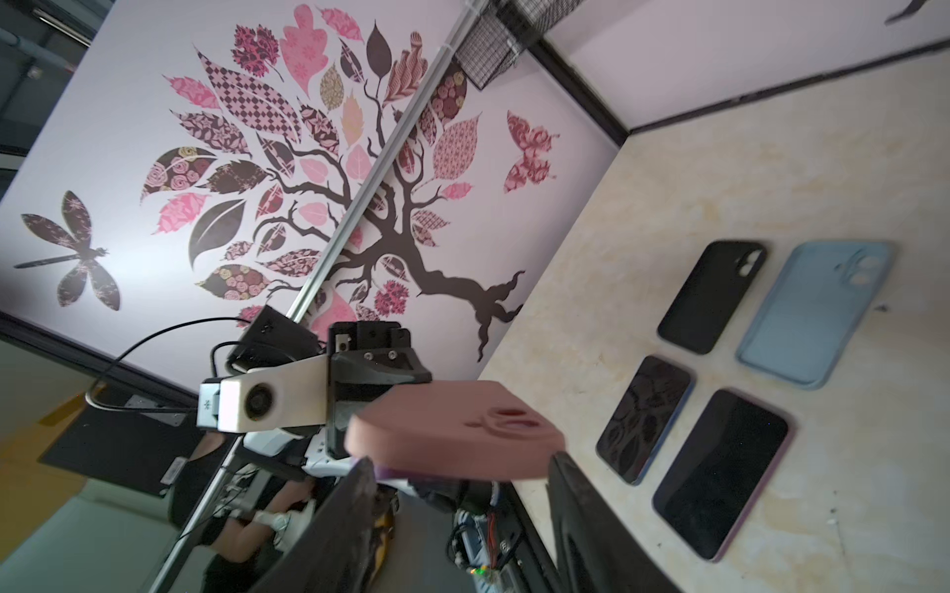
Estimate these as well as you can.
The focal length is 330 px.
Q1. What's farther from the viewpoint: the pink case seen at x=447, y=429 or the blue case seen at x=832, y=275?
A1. The blue case.

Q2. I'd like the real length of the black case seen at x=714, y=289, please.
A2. About 15.0 cm.

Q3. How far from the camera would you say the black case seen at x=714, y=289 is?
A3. About 42.8 cm.

